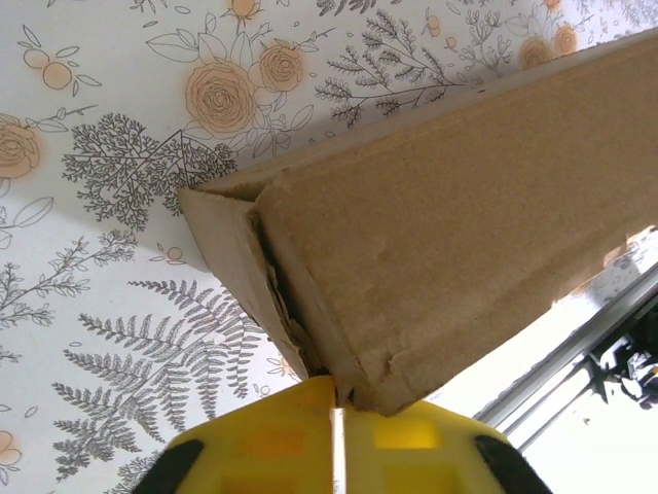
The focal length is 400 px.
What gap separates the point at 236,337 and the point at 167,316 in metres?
0.043

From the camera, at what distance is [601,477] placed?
451mm

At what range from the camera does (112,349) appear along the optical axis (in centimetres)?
21.6

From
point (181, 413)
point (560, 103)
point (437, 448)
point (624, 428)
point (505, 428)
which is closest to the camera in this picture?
point (437, 448)

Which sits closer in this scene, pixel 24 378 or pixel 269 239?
pixel 269 239

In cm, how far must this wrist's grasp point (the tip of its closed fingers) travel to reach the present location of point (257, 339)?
16.7

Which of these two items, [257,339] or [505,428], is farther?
[505,428]

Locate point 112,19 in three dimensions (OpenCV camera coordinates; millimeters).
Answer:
(-110, -114, 198)

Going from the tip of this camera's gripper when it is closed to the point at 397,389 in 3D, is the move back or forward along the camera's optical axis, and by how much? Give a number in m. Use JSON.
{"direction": "back", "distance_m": 0.017}

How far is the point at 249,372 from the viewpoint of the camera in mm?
252

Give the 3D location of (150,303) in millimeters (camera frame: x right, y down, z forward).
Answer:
(-101, 31, 222)

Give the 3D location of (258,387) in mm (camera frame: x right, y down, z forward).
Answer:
(-47, 89, 256)

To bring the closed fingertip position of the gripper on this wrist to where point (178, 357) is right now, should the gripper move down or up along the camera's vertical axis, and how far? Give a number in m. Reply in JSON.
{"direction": "down", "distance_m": 0.029}

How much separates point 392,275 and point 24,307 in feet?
0.660

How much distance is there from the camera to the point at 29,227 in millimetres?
193

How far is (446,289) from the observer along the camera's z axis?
8.8 cm

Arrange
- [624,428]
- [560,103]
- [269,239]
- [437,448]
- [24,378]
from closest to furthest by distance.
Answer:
[437,448] → [269,239] → [560,103] → [24,378] → [624,428]

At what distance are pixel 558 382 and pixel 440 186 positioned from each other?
38.9cm

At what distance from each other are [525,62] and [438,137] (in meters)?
0.288

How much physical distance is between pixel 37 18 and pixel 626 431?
2.105 ft

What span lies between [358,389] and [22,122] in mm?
206

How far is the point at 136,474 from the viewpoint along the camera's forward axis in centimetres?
22.9

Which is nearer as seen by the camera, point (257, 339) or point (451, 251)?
point (451, 251)

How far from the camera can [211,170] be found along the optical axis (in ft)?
0.745

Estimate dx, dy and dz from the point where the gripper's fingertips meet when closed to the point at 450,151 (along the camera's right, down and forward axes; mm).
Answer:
(27, -58, 4)

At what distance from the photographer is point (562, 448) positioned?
41.2cm

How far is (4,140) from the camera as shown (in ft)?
0.608
